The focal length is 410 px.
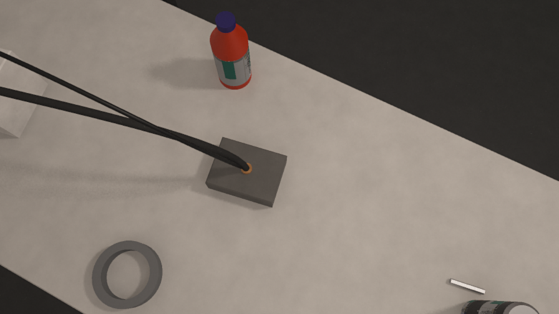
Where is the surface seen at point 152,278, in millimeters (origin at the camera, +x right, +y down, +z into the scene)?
(-198, 190, 647)

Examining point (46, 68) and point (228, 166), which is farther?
point (46, 68)

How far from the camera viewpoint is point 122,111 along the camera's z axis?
46.9 centimetres

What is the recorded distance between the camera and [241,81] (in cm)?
75.4

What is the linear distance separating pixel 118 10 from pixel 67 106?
382mm

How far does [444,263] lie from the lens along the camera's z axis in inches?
26.93

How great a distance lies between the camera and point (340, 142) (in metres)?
0.747

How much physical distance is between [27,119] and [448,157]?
0.759m

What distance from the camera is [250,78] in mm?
777

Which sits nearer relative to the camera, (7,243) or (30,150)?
(7,243)

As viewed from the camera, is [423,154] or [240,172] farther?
[423,154]

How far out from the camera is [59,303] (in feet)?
4.961

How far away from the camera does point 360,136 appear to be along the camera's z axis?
0.751 metres

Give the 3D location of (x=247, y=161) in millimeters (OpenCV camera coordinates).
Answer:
(-54, 7, 692)

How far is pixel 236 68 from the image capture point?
703 mm

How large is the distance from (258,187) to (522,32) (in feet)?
5.844

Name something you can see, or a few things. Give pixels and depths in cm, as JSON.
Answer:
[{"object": "bottle", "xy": [231, 52], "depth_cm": 66.0}]

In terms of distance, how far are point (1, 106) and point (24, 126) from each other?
0.070m
